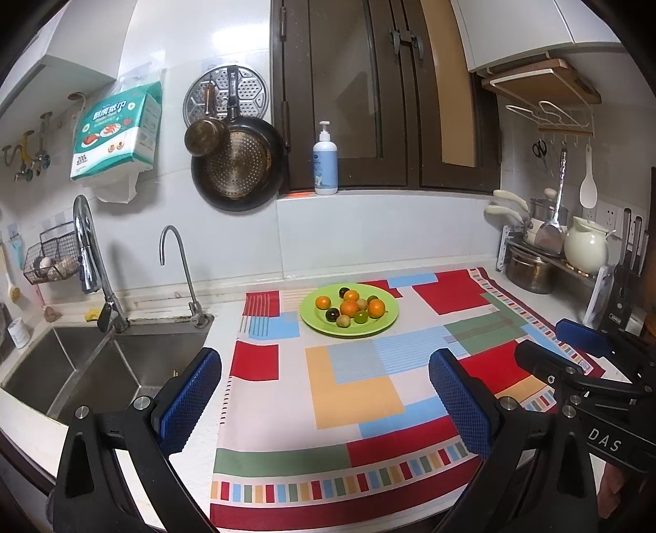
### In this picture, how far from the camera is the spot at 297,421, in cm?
30.6

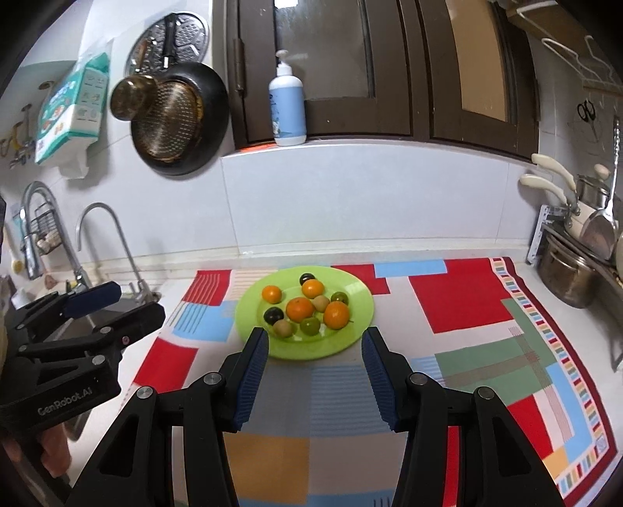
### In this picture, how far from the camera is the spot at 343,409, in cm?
23.7

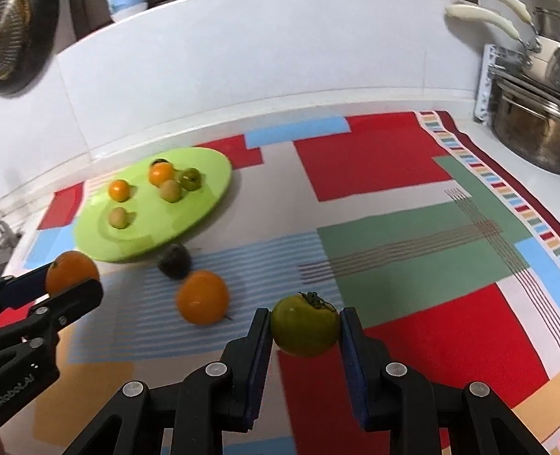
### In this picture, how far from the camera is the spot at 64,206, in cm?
37.5

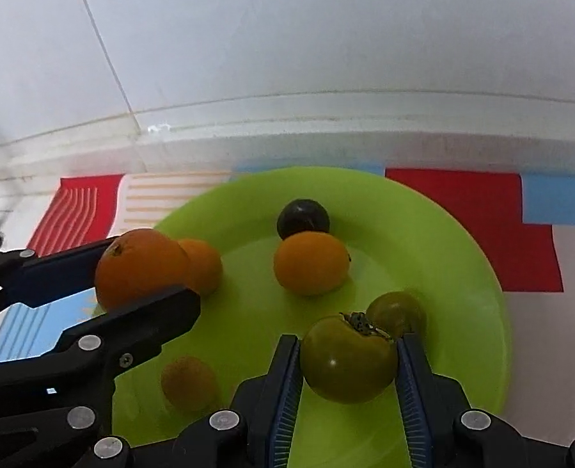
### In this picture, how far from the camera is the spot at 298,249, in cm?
19.1

